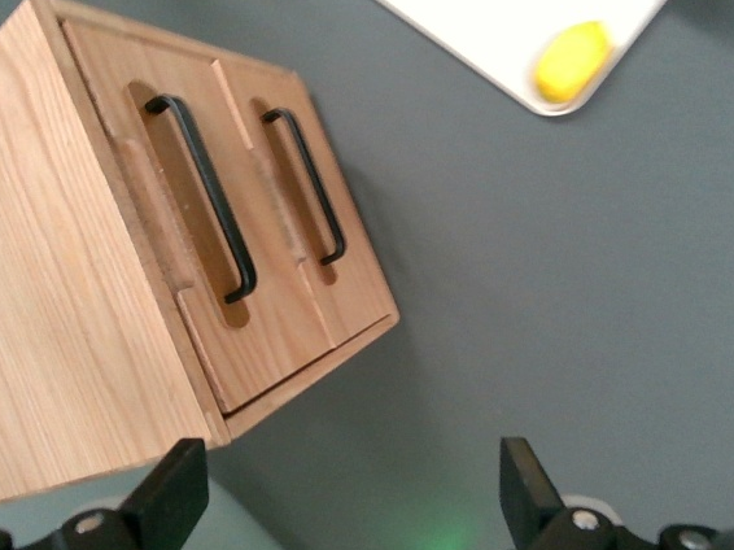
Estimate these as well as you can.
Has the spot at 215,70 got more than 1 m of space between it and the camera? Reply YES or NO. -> NO
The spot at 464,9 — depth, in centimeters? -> The spot at 464,9 sits about 53.3 cm away.
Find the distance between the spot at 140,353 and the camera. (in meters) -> About 0.348 m.
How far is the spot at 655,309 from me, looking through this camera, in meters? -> 0.521 m or so.
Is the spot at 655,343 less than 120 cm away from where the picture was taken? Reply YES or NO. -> YES
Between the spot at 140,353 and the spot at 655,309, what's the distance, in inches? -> ~19.5 in
